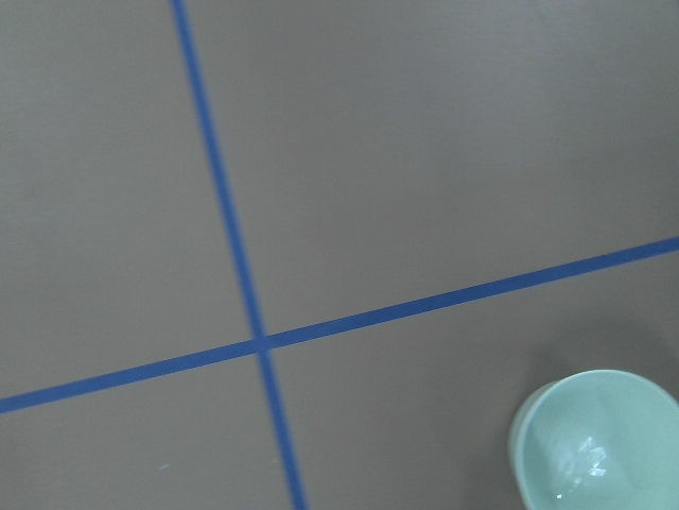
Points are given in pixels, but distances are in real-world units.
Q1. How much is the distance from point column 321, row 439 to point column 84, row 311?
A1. Around 194mm

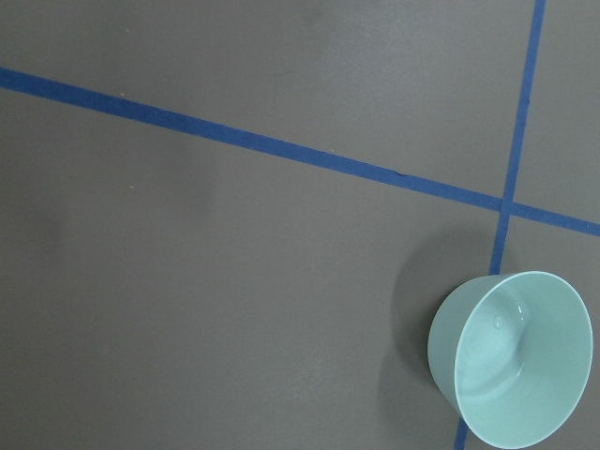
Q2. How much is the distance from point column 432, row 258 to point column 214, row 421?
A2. Around 181mm

